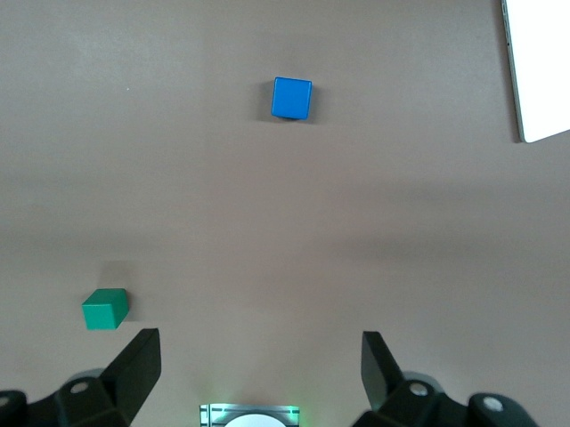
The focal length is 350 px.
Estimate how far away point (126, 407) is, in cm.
11.9
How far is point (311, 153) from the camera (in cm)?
52.8
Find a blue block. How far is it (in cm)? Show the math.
Pixel: (291, 92)
Opposite edges: (289, 117), (293, 79)
Size in pixels = sqrt((293 - 289)**2 + (117 - 79)**2) = 38 px
Physical size ~ 4.9 cm
Distance = focal length * physical size / size in pixels = 350 * 4.9 / 38 = 45.1 cm
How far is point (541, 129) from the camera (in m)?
0.518
